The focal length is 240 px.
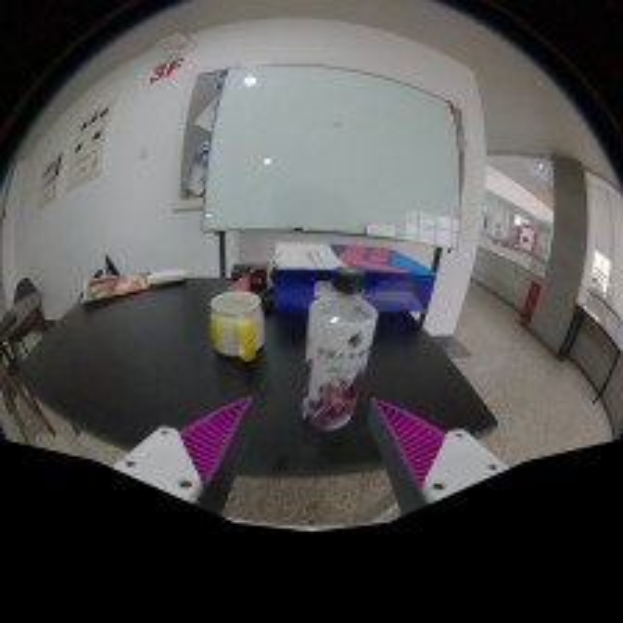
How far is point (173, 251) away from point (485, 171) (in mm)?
2319

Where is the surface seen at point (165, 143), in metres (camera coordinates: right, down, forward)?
(-0.918, -1.049, 1.017)

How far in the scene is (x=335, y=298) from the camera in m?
0.230

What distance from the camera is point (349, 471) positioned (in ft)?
0.744

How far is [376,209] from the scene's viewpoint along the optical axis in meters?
0.965

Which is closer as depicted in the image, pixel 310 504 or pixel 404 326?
pixel 404 326

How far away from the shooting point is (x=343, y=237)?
1369mm

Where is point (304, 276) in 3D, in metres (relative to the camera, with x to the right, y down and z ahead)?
(-0.016, -0.074, 0.528)

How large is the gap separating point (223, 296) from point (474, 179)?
6.080ft

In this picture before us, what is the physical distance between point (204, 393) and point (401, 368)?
320 millimetres

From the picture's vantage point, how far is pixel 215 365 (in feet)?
1.181

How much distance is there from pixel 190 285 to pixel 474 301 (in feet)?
12.037

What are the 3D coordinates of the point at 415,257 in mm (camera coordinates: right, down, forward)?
(697, -359, 1506)

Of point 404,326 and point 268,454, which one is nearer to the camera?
point 268,454

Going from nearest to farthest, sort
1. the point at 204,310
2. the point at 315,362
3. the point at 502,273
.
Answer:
the point at 315,362, the point at 204,310, the point at 502,273

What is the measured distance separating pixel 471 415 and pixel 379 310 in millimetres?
360

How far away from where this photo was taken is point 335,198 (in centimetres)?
93.6

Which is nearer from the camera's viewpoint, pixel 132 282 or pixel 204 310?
pixel 204 310

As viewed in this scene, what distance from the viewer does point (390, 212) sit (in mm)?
974

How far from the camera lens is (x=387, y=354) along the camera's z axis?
1.408 feet

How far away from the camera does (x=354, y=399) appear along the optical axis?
10.34 inches

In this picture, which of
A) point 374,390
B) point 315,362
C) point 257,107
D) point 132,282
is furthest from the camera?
point 257,107

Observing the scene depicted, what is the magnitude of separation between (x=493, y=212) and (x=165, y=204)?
506.8 centimetres
